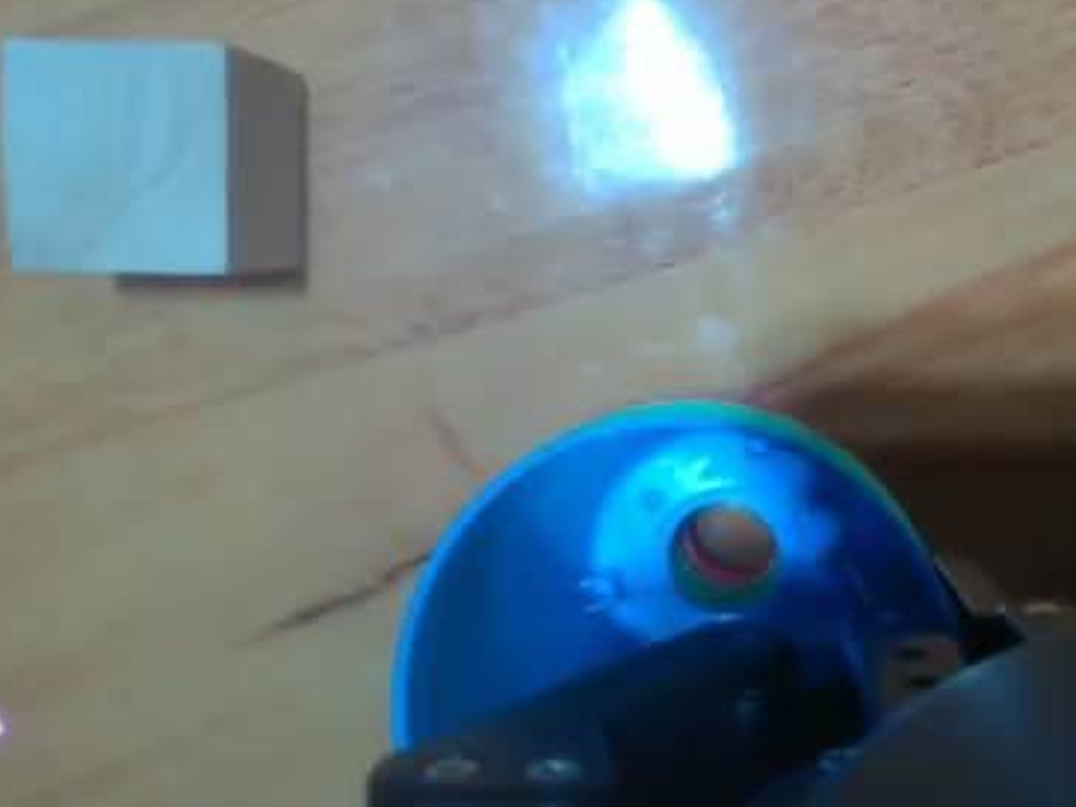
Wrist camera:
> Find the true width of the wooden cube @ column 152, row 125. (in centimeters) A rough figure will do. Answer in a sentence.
In reality, the wooden cube @ column 152, row 125 is 6 centimeters wide.
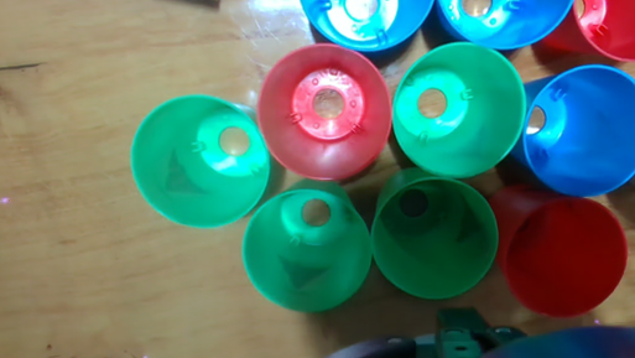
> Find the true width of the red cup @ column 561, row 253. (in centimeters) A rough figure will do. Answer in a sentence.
In reality, the red cup @ column 561, row 253 is 8 centimeters wide.
